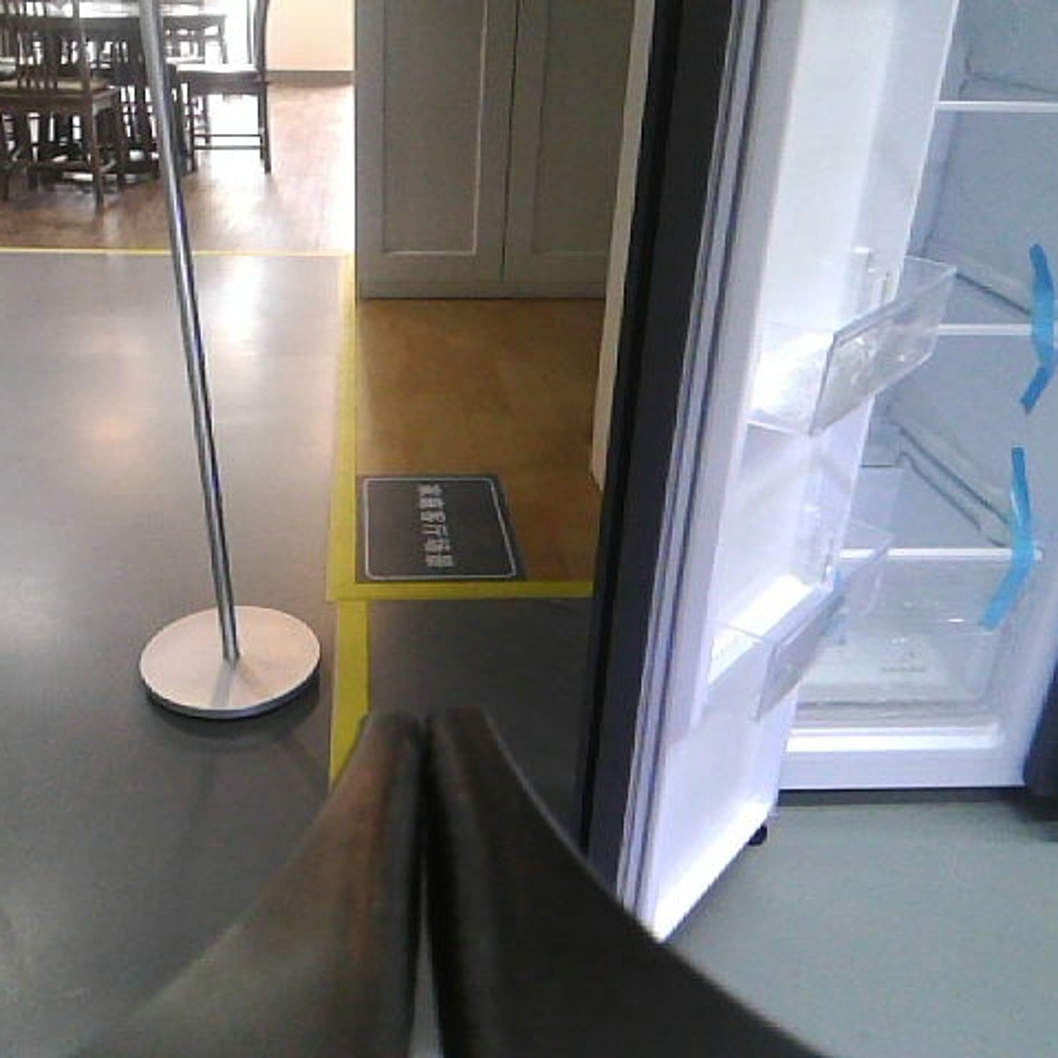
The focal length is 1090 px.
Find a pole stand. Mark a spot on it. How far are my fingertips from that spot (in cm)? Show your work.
Where the fingertips would meet: at (421, 752), depth ≈ 12.0 cm
Pole stand: at (188, 673), depth ≈ 164.1 cm
Forward = object depth − fingertip depth = 164.1 − 12.0 = 152.1 cm
Right of the fingertips ≈ -34.6 cm
Down from the fingertips ≈ 26.0 cm
Distance = √(forward² + right² + down²) = √(152.1² + (-34.6)² + 26.0²) = 158.1 cm
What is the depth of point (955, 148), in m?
1.518
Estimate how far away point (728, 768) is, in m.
1.200
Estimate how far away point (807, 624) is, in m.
1.098
